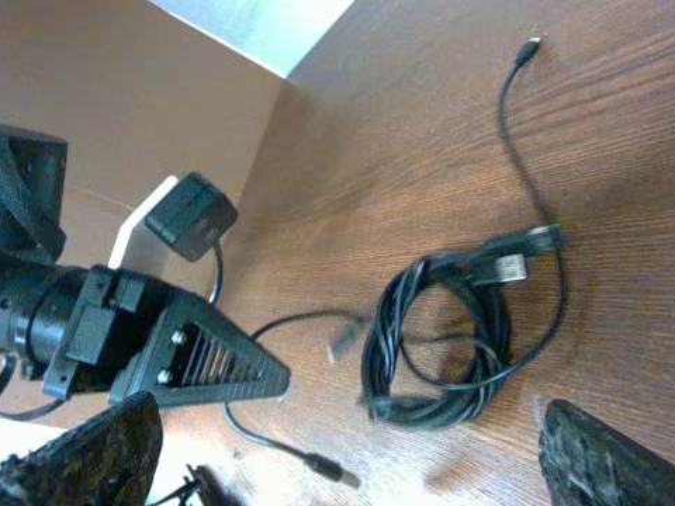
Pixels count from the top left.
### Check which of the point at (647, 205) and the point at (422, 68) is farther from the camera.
The point at (422, 68).

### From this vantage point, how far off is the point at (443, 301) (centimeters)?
About 28.3 cm.

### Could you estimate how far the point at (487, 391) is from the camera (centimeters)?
About 22.2 cm.

